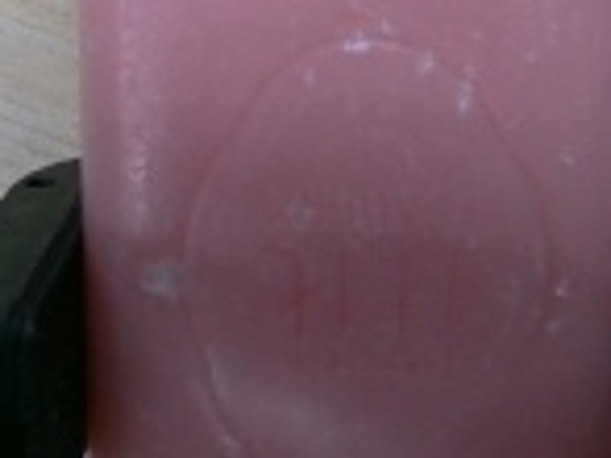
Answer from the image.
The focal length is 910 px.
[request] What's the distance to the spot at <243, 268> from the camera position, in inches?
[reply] roughly 3.0 in
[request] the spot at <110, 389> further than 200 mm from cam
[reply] no
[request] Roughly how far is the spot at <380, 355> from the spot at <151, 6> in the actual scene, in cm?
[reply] roughly 3.4 cm
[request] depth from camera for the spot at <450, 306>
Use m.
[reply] roughly 0.076 m
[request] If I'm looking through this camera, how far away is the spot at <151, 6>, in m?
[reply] roughly 0.071 m
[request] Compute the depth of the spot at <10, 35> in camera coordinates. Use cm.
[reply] roughly 10.7 cm
